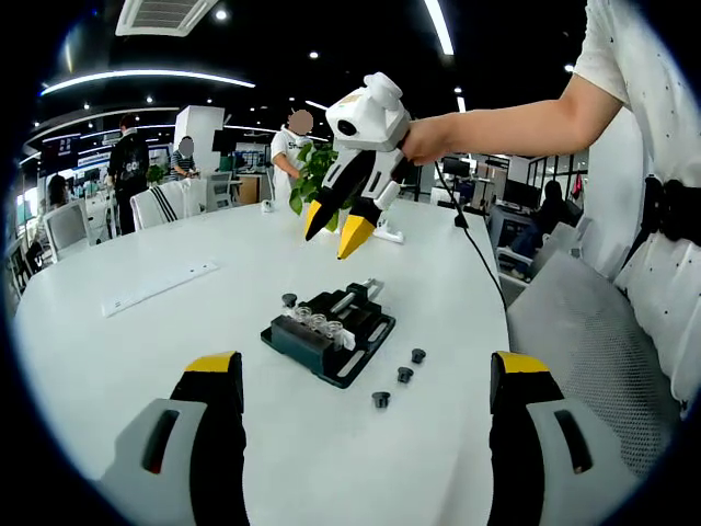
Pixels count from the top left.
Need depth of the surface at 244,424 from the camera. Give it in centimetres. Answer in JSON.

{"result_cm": 15.9}

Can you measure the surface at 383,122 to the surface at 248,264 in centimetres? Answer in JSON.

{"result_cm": 45.8}

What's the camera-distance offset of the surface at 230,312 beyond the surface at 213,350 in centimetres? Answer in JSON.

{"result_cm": 8.7}

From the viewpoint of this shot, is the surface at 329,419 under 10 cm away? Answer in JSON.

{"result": false}

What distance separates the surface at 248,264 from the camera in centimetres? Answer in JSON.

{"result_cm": 51.6}

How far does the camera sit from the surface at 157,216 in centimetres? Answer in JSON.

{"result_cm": 72.5}

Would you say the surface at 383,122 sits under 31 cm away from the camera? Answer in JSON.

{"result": true}

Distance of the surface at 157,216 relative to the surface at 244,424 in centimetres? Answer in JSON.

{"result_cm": 99.8}

